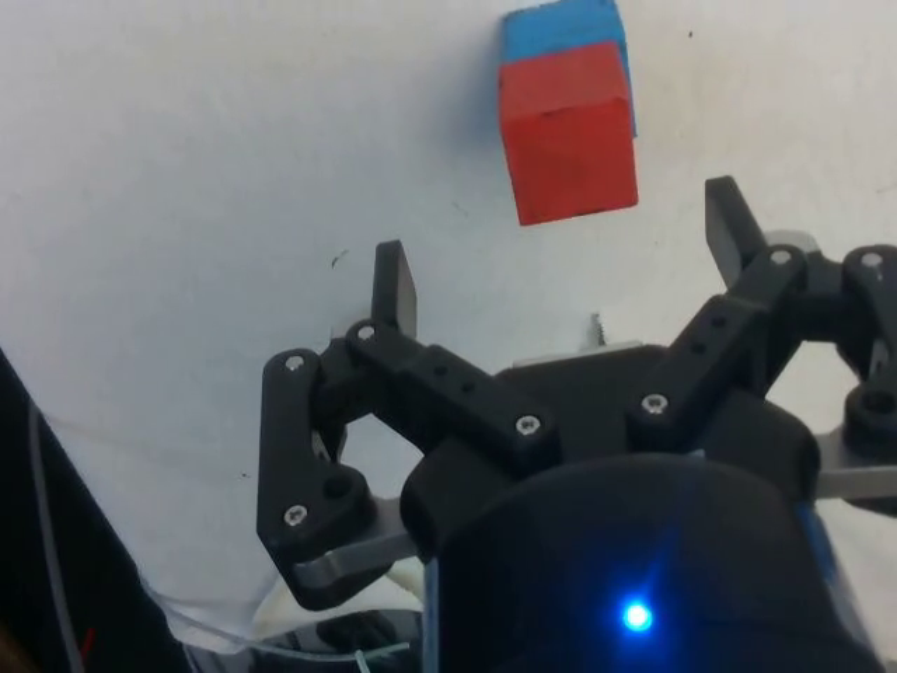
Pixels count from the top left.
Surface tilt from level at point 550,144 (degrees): 1
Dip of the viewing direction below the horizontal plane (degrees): 49
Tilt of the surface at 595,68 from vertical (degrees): 2
